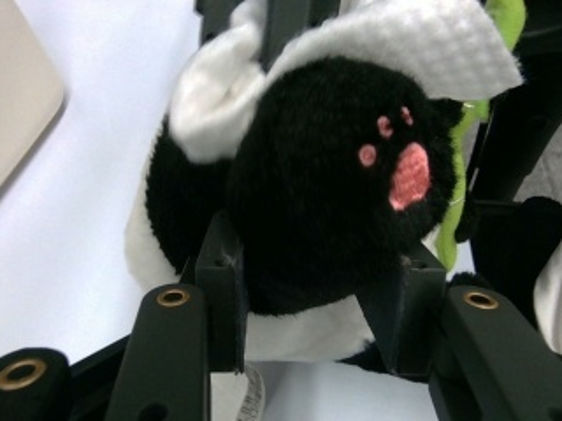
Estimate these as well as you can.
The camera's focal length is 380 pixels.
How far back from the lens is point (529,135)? 16.1 in.
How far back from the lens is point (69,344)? 8.1 in.
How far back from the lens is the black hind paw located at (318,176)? 2.8 in.
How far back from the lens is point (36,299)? 8.6 in.
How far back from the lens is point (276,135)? 2.9 in.
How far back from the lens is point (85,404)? 2.4 in.
